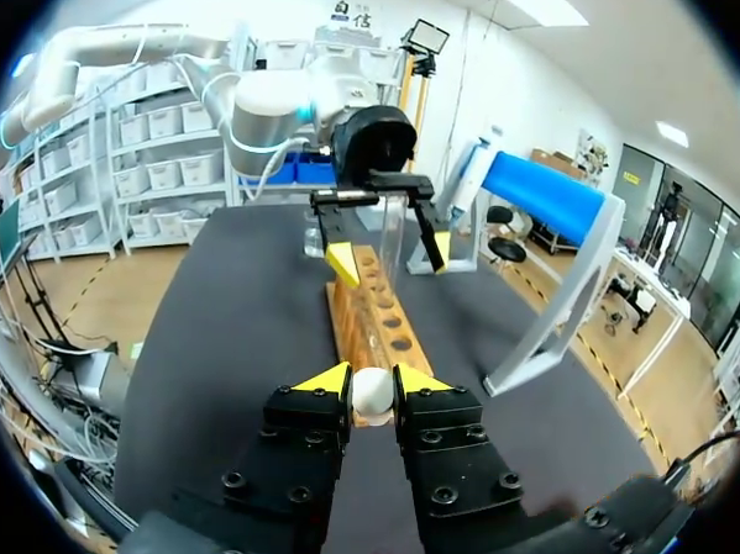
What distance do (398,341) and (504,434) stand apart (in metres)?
0.183

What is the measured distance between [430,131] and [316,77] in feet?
7.821

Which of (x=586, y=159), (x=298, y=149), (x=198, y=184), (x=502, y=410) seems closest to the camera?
(x=502, y=410)

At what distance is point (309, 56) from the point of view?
4.599 feet

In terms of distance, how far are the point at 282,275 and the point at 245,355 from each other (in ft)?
0.614

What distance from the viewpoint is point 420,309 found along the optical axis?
1.392 feet

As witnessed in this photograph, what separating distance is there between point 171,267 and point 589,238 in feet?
7.404

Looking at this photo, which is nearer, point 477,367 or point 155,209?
point 477,367

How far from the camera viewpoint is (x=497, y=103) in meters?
2.194

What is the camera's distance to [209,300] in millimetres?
373

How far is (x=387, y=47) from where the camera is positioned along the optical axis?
5.431ft

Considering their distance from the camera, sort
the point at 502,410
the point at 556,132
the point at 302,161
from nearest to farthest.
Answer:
the point at 502,410, the point at 302,161, the point at 556,132

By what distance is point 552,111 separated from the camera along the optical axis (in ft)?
7.664

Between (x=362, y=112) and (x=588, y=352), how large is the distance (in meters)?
2.120

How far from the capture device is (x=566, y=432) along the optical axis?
22.7cm

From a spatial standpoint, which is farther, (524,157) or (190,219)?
(524,157)

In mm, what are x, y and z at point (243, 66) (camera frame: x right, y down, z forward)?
(-874, -1431, 1180)

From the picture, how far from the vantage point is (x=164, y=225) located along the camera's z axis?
1.604 meters

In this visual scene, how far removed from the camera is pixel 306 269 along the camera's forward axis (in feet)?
1.587

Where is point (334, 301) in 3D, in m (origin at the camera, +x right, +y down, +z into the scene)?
(-0.054, 0.037, 0.392)

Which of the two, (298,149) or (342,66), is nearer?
(342,66)

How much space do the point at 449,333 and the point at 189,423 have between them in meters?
0.378

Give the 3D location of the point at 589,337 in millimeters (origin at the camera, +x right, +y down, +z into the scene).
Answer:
(1765, 503, 1501)
